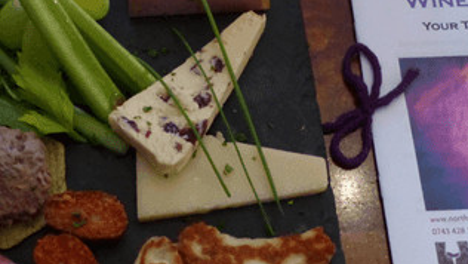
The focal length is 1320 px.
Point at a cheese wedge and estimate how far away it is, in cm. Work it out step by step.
Position in the image: (227, 162)
Endpoints: (136, 192), (326, 166)
Size in pixels = √((326 − 136)² + (192 − 166)²) = 192 px
True size ≈ 9.6 cm
Distance from the camera = focal length × true size ÷ size in pixels = 1320 × 9.6 ÷ 192 = 66.0 cm
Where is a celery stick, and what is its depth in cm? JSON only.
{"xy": [57, 27], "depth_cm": 66.7}
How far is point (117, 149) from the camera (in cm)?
66.7
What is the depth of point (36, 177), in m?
0.642
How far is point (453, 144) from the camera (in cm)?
69.7
